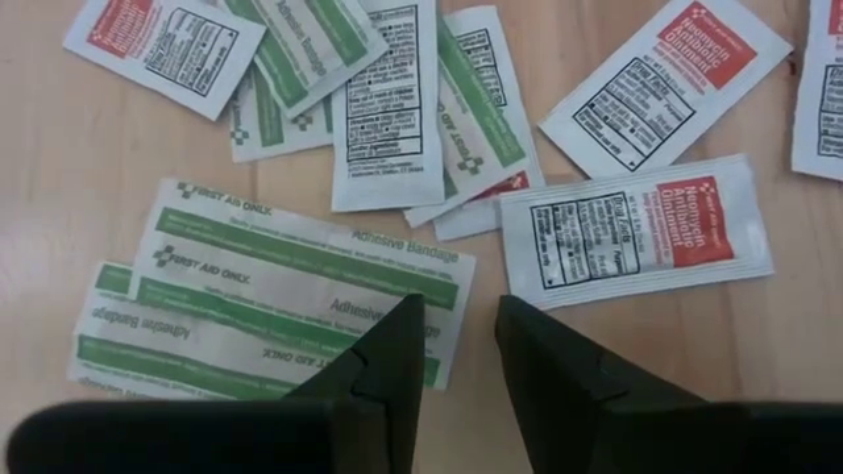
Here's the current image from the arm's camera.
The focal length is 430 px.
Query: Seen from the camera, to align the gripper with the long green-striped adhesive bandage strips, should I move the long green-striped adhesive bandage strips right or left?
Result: right
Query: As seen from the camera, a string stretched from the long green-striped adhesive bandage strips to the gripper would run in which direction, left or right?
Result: right
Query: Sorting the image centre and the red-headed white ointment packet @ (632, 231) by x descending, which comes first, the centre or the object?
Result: the object
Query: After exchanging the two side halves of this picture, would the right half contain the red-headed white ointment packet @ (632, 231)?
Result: no
